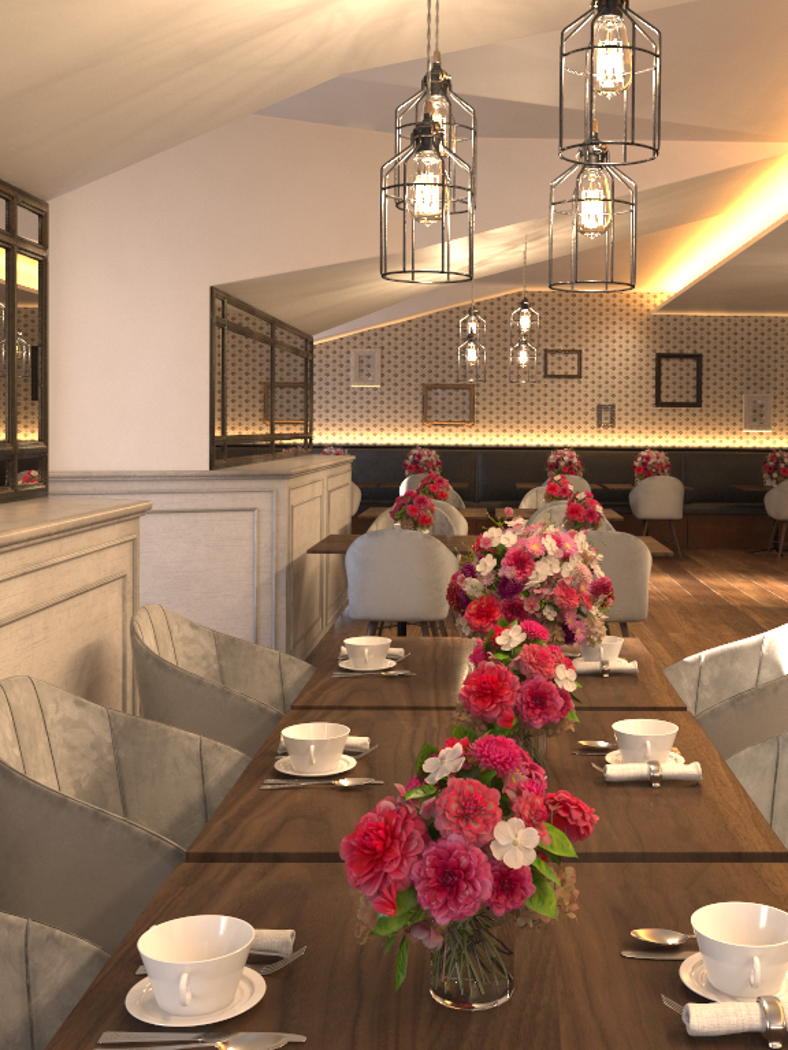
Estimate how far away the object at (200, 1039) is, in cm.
124.4
